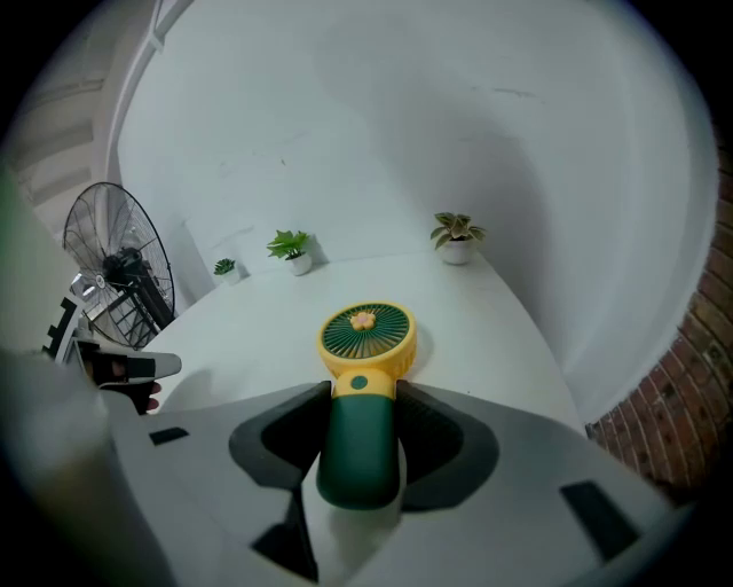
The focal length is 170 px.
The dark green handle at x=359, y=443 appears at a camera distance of 73 mm.
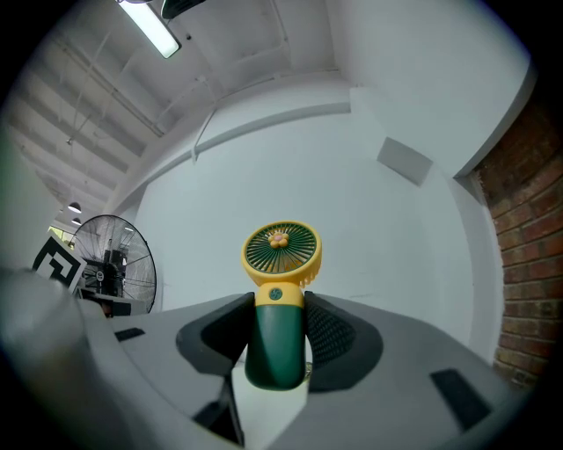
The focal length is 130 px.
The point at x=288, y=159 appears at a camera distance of 637 mm.
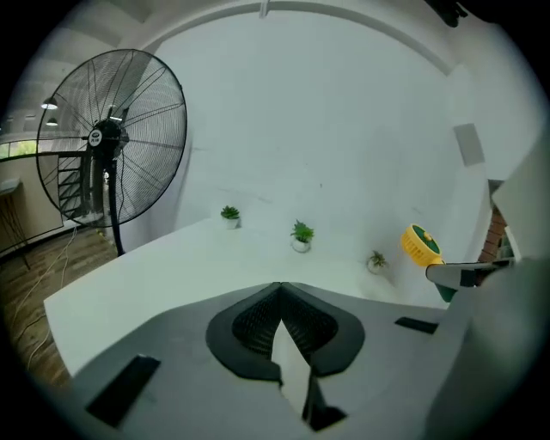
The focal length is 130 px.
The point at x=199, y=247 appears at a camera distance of 321 mm.
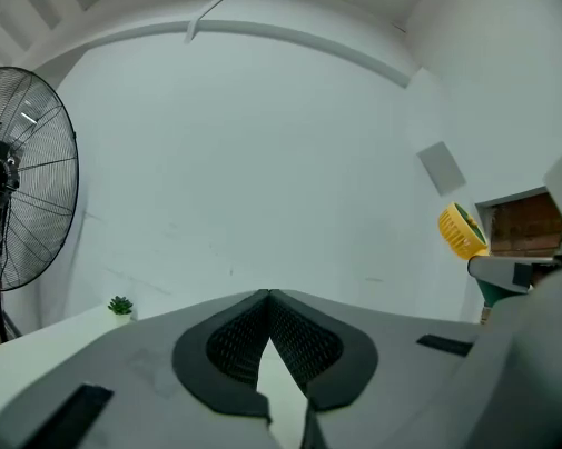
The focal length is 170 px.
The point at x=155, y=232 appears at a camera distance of 417 mm.
